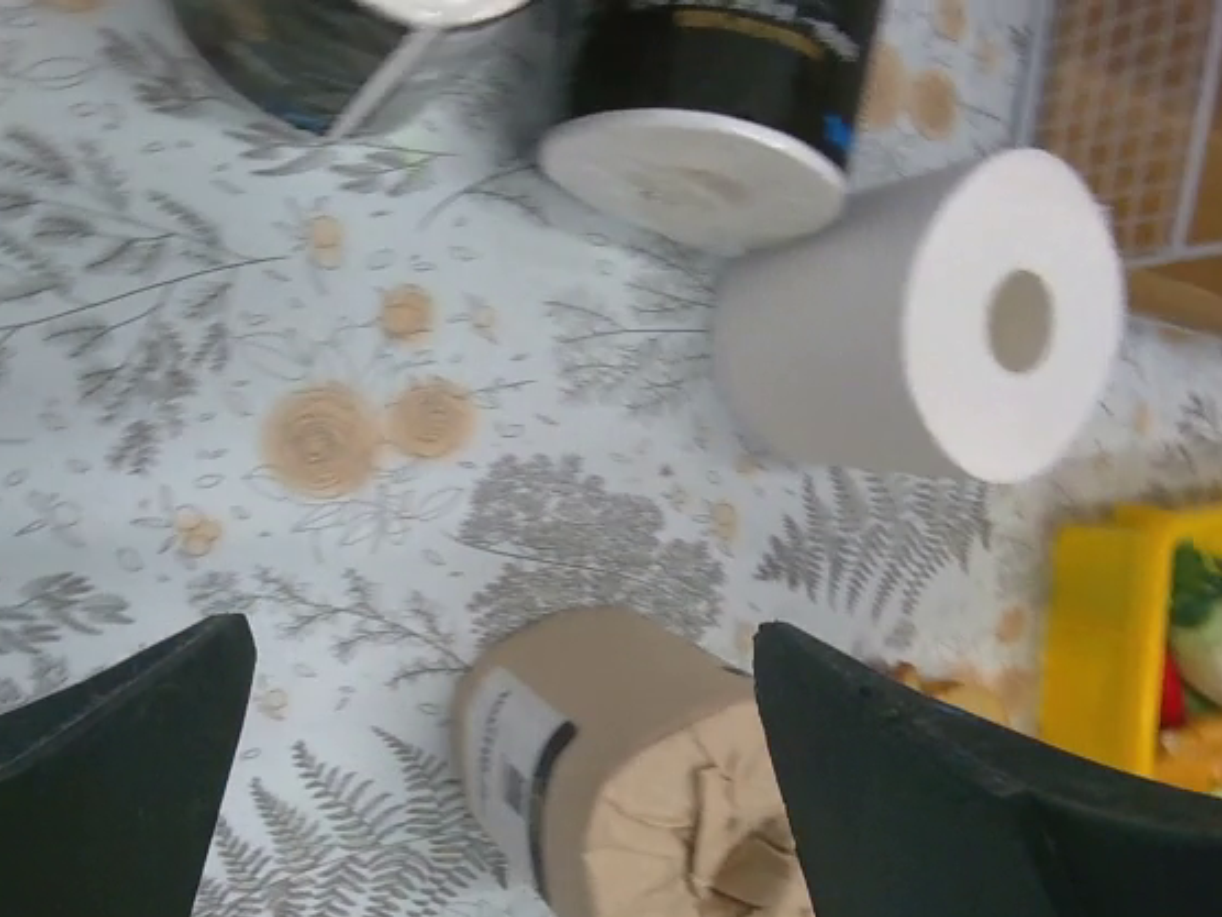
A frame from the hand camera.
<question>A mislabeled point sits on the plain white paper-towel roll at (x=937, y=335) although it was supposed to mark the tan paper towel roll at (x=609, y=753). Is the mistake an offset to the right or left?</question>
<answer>right</answer>
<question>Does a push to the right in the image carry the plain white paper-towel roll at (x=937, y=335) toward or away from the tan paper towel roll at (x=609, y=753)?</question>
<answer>away from</answer>
